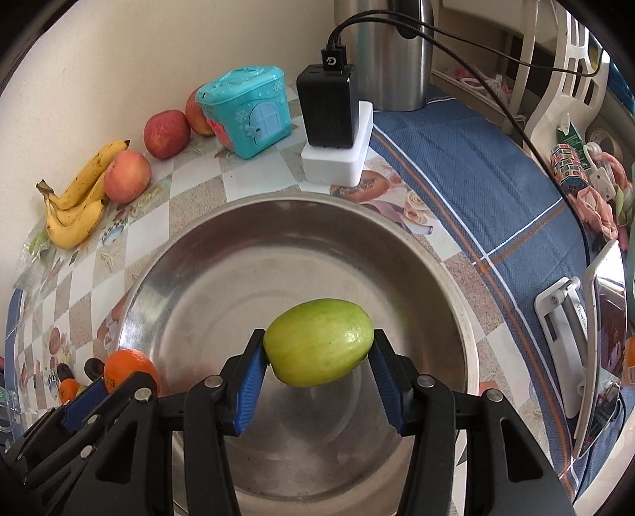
How far from the camera would you say the blue cloth located at (476, 179) is, in m?
0.187
Is the spot at pixel (136, 339) more distant from the camera than 0.31 meters? Return a boolean.
False
Depth of the spot at pixel (122, 247) minus depth of the green fruit located at (318, 341), in m?
0.118
Out of the spot at pixel (168, 337) and the bowl located at (397, 246), which one is the farther away?
spot at pixel (168, 337)
